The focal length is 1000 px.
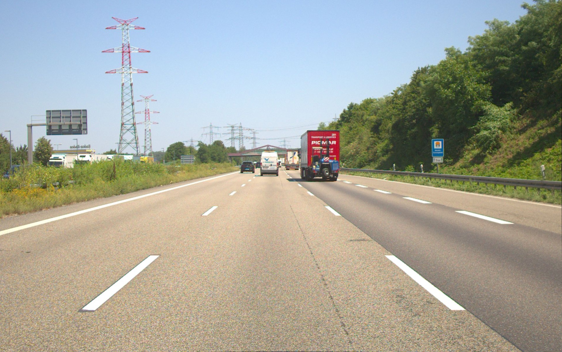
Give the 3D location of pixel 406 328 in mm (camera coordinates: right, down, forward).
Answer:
(1166, 1419, 9188)

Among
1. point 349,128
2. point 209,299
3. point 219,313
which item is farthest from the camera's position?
point 349,128

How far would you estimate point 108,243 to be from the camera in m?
18.2

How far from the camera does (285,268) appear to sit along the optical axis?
1414 cm

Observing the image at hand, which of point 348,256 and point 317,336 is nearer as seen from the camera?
point 317,336

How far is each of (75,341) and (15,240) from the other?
1113 centimetres

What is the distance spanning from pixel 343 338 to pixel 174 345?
1.47 metres

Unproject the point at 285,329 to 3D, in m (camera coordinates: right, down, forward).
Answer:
(0.06, 1.41, 9.11)

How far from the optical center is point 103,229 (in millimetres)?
21867

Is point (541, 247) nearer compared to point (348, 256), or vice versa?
point (348, 256)

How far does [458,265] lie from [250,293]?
4177mm

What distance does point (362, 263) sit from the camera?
14.9 metres

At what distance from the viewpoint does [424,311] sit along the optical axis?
10.2m

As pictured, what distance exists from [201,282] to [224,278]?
51cm

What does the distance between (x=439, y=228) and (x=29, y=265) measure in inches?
413

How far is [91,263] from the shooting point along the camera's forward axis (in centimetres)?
1473

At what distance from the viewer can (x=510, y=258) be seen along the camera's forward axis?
15.5 m

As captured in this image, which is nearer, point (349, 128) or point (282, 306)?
point (282, 306)

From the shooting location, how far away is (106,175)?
155 feet

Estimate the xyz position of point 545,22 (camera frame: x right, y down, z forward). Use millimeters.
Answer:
(20985, -11706, 78964)

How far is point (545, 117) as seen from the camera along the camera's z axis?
73325 millimetres

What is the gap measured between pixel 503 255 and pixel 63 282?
728cm

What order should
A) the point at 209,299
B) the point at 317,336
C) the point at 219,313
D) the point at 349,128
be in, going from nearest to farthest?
the point at 317,336 → the point at 219,313 → the point at 209,299 → the point at 349,128
